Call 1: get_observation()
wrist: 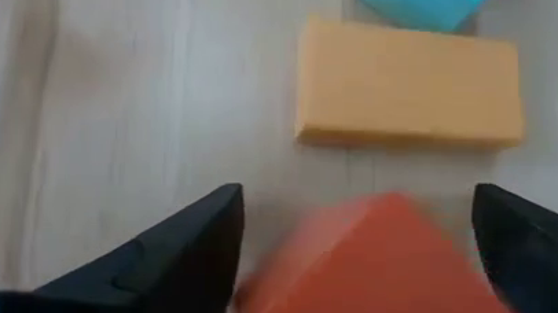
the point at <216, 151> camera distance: 11.8 cm
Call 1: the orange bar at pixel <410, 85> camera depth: 11.0 cm
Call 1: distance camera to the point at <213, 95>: 12.0 cm
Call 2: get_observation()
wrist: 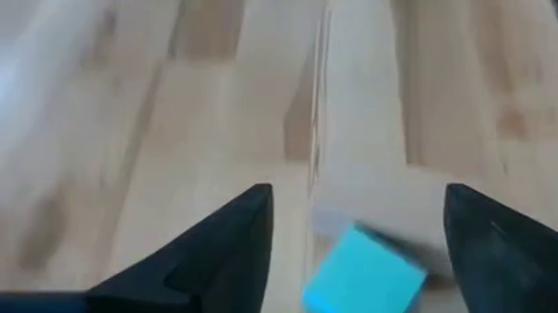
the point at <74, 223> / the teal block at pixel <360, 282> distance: 12.7 cm
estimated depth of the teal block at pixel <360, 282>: 14.2 cm
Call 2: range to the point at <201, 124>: 22.0 cm
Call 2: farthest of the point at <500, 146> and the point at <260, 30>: The point at <260, 30>
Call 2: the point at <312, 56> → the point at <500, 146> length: 10.5 cm
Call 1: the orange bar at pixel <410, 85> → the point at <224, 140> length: 5.0 cm
